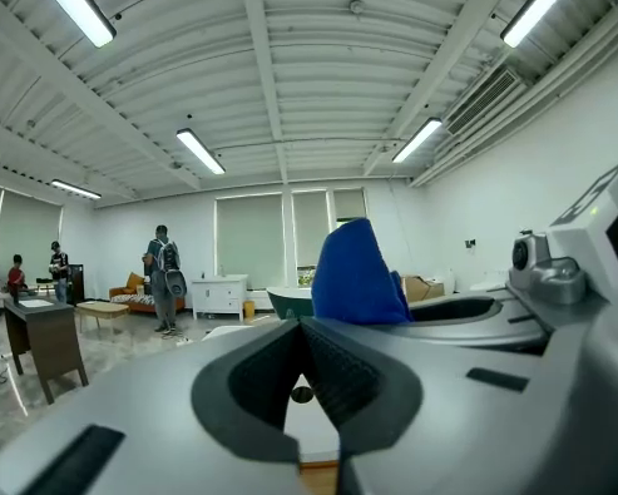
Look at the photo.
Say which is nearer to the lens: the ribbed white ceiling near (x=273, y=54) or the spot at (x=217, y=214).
The ribbed white ceiling near (x=273, y=54).
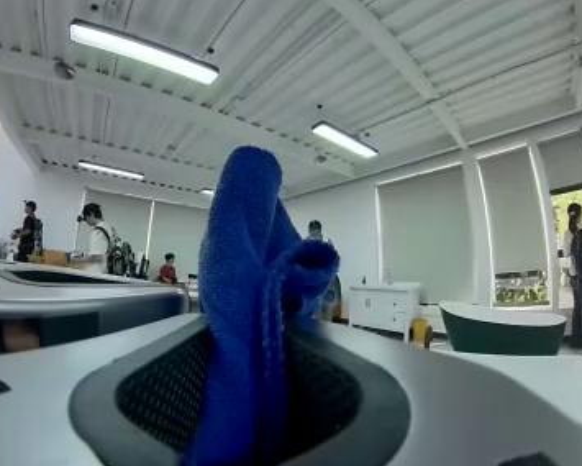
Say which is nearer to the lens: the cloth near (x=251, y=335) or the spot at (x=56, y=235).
The cloth near (x=251, y=335).
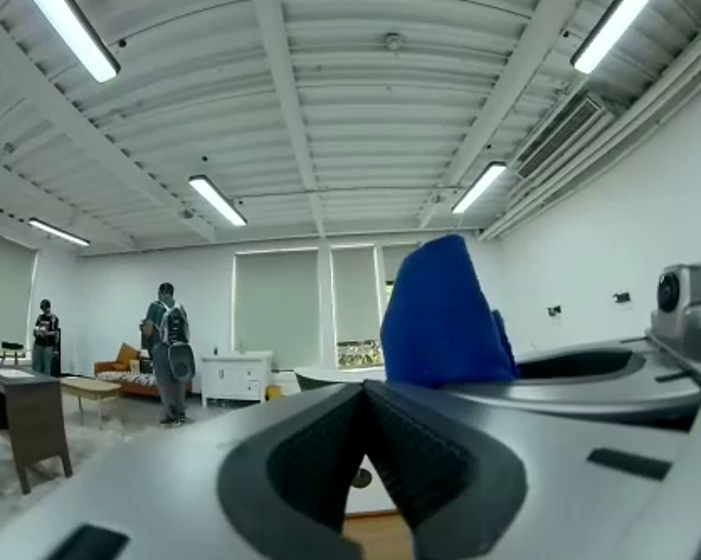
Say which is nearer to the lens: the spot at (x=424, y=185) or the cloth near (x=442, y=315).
The cloth near (x=442, y=315).
